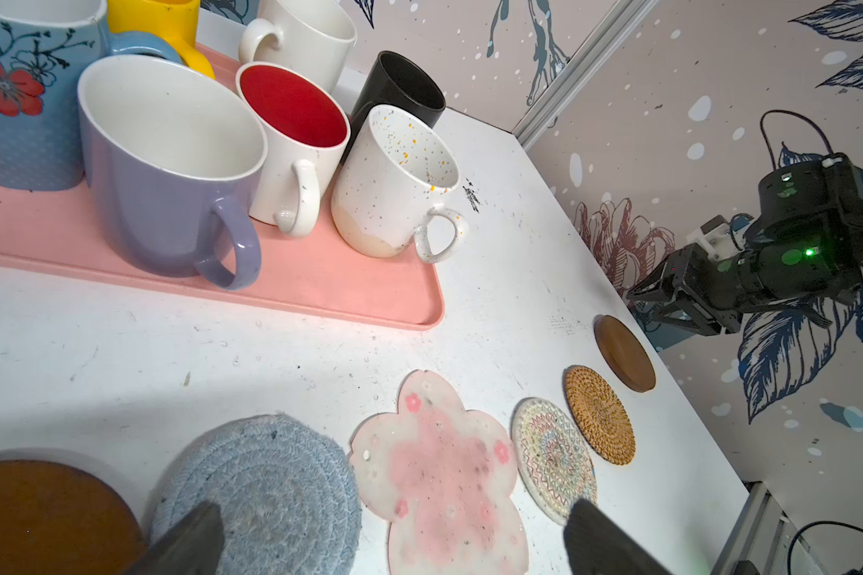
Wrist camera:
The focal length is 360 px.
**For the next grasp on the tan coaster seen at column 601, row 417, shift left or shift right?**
right

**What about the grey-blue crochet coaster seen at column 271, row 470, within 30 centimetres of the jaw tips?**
yes

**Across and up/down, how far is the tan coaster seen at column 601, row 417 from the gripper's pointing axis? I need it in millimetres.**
right 241 millimetres, then down 194 millimetres

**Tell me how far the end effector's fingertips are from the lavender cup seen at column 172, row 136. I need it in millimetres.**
251 millimetres

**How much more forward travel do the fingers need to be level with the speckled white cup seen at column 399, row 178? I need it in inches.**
8.6 inches

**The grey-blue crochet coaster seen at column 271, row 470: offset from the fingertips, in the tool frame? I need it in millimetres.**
left 67 millimetres, then down 80 millimetres, then forward 84 millimetres

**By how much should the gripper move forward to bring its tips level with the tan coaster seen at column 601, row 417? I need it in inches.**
9.7 inches

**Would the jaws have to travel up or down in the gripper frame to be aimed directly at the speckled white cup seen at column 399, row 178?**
up

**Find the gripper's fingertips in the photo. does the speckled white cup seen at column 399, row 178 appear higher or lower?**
higher

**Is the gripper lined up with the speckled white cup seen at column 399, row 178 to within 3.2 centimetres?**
no

